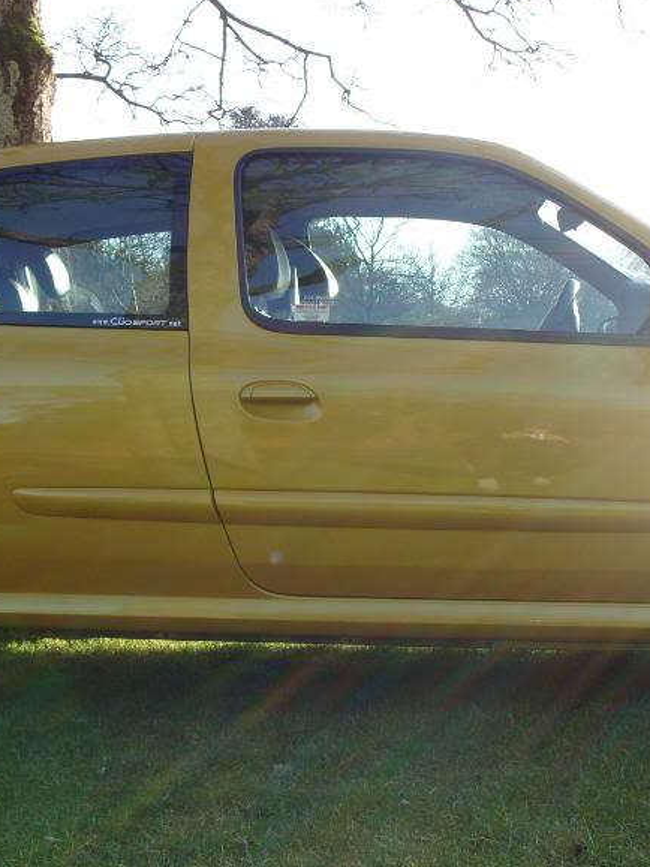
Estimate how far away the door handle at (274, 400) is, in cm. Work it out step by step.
Edges: (239, 400), (319, 400)
True size ≈ 17.8 cm
Size in pixels = 319 - 239 = 80 px
Focal length ≈ 1550 px
Depth = focal length × true size / size in pixels = 1550 × 17.8 / 80 = 344.9 cm
